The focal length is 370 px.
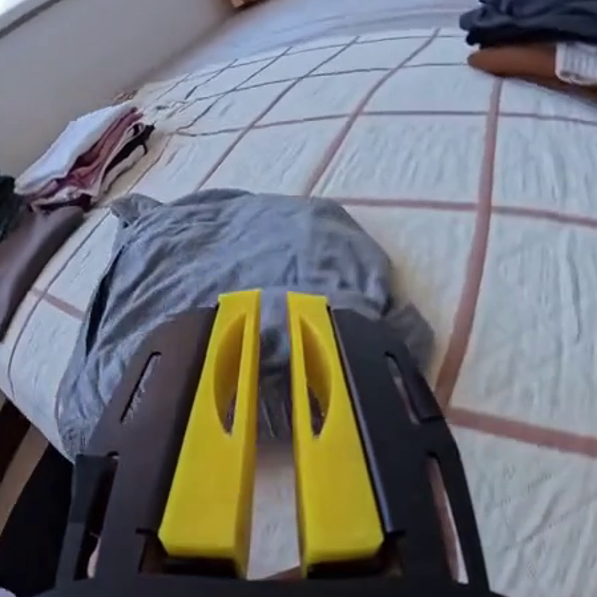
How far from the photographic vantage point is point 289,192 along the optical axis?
0.394 m

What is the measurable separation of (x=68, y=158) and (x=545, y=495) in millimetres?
759

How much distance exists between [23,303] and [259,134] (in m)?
0.443

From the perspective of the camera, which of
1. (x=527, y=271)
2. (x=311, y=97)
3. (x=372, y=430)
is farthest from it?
(x=311, y=97)

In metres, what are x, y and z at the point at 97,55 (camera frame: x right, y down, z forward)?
(-0.728, -0.938, 1.128)

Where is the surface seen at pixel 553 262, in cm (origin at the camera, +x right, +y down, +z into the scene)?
(18.8, -3.2, 24.0)

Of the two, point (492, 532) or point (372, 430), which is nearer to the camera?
point (372, 430)

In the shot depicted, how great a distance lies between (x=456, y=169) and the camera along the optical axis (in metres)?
0.337

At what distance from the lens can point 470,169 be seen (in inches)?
13.08

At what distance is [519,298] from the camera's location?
0.232 metres

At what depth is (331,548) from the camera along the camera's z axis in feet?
0.181

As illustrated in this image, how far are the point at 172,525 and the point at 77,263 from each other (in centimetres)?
52.5

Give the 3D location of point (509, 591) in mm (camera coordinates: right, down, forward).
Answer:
(111, 143, 133)

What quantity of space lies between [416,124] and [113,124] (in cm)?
53.3

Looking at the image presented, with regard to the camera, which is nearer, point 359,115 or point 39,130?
point 359,115

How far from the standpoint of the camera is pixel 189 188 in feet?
1.604

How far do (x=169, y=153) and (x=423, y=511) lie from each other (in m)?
0.663

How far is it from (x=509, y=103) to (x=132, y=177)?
592 mm

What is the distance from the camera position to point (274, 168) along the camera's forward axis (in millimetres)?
439

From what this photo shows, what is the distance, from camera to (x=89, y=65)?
1.114m

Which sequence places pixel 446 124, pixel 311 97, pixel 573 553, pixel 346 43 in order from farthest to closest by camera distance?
1. pixel 346 43
2. pixel 311 97
3. pixel 446 124
4. pixel 573 553

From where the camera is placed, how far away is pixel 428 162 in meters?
0.356

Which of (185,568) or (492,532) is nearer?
(185,568)
